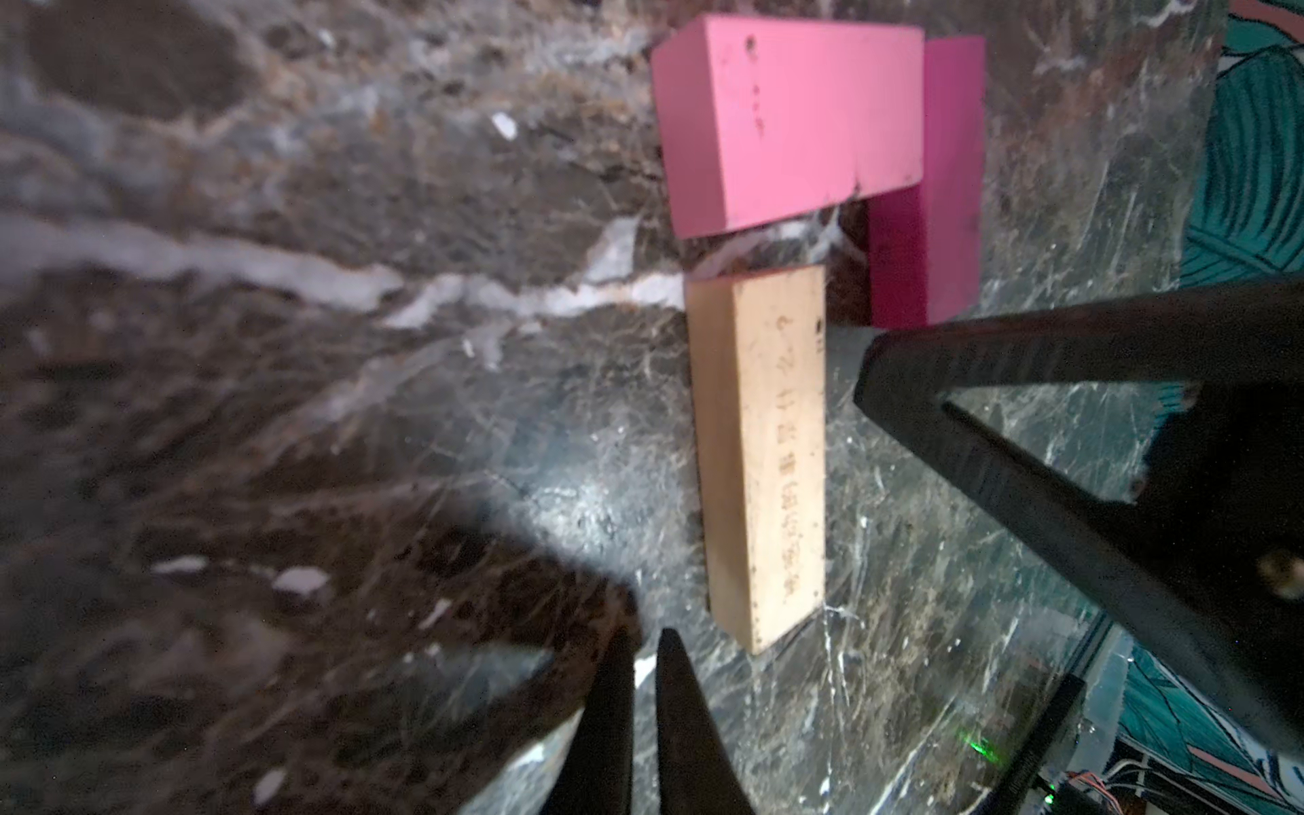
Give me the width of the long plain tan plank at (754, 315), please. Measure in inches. 1.1 inches, roughly.
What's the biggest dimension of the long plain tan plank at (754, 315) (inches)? Approximately 3.0 inches.
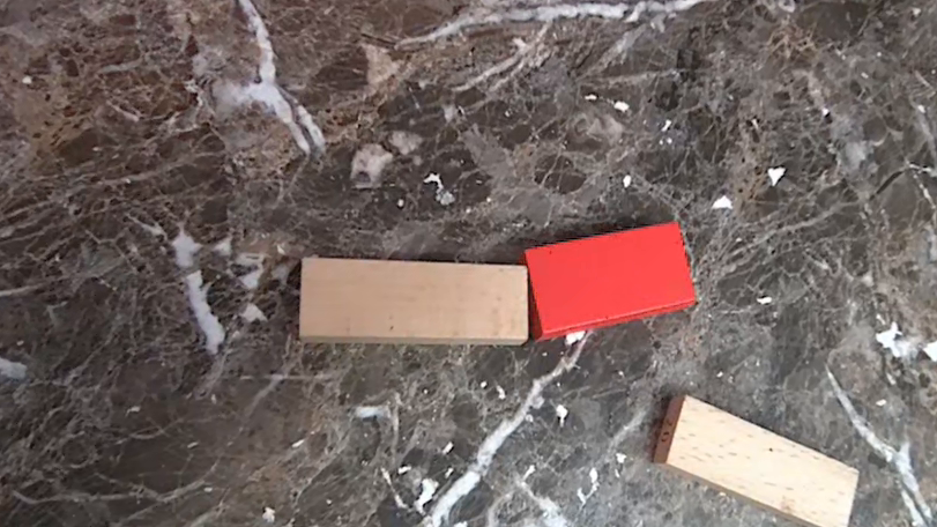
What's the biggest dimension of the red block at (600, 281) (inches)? Approximately 2.4 inches.
